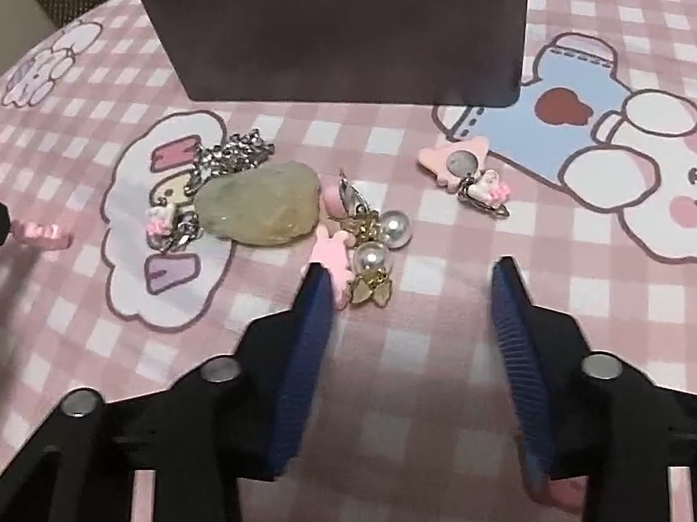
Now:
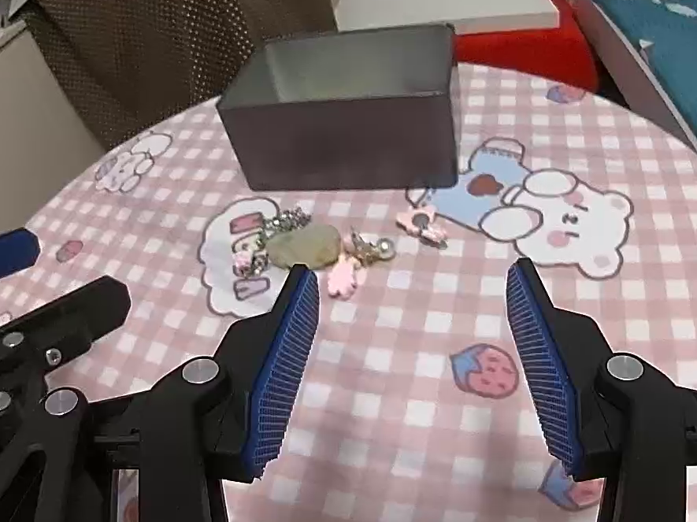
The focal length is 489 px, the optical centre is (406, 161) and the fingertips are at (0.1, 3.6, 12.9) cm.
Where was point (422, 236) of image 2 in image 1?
[464, 194]
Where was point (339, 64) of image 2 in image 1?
out of view
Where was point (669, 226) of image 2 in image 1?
out of view
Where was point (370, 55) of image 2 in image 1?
out of view
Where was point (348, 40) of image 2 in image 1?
out of view
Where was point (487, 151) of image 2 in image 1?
[561, 52]
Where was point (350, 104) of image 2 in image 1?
out of view
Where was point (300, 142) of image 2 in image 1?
[264, 17]
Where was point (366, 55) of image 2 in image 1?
out of view
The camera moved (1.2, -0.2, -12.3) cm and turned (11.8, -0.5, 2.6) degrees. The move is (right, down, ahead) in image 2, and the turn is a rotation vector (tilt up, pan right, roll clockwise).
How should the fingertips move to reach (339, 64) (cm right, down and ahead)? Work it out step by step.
In image 1: out of view, so can't triangulate
Depth by eye ≈ 35.8 cm
Right of the camera ≈ -5.1 cm
Down from the camera ≈ -7.2 cm
From the fingertips = (right, down, depth) - fingertips = (-5.1, -7.2, 35.8) - (0.1, 3.6, 12.9) = (-5.2, -10.8, 22.9) cm
If I closed now, would that point be between the fingertips? no
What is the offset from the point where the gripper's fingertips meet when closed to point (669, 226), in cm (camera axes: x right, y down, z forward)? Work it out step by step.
In image 1: out of view, so can't triangulate
Depth by eye ≈ 25.2 cm
Right of the camera ≈ 15.2 cm
Down from the camera ≈ 3.8 cm
From the fingertips = (right, down, depth) - fingertips = (15.2, 3.8, 25.2) - (0.1, 3.6, 12.9) = (15.1, 0.2, 12.3) cm
If I closed now, would that point be between the fingertips? no
